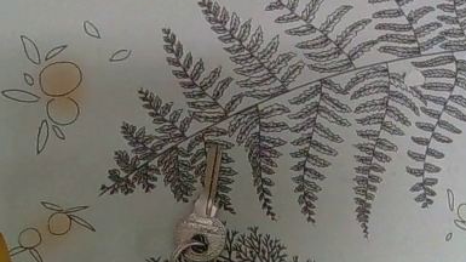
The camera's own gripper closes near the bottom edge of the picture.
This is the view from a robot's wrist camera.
> Does the hand's line of travel pass the key near <202, 228> at a distance of 1 centimetre or less?
No.
> Along the gripper's forward direction, how far do the fingertips have left to the key near <202, 228>? No need to be exact.
~4 centimetres.
